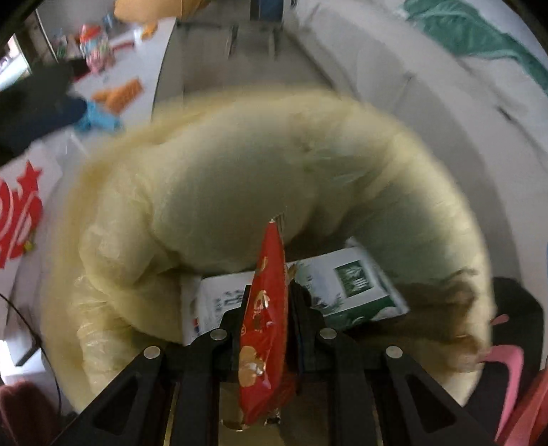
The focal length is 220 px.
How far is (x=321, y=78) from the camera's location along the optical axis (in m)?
0.91

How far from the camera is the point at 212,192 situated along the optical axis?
0.09m

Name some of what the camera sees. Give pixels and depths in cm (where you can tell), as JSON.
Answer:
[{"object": "green-and-white carton", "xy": [349, 290]}, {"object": "pale yellow trash bag", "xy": [245, 172], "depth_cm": 9.7}, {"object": "red snack wrapper", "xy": [263, 322], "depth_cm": 6.6}]

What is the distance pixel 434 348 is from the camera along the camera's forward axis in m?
0.09

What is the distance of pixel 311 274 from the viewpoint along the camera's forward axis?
15.5 centimetres

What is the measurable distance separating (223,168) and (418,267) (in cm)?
13.2

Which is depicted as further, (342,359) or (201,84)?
(201,84)

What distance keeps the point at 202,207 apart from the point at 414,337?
0.500 ft

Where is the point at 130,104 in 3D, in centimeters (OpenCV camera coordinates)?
(-24.5, -20.9, 27.8)

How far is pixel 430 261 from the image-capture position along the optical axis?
0.11m

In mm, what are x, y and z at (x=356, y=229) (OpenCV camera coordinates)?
(58, 4, 149)

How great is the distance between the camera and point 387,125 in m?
0.10

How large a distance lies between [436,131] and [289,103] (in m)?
0.51

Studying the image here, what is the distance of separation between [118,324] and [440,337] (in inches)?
6.77

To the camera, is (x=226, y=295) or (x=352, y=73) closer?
(x=226, y=295)

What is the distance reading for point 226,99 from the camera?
3.44 inches

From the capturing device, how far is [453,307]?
95 millimetres

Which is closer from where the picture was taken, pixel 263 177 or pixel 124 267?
pixel 124 267
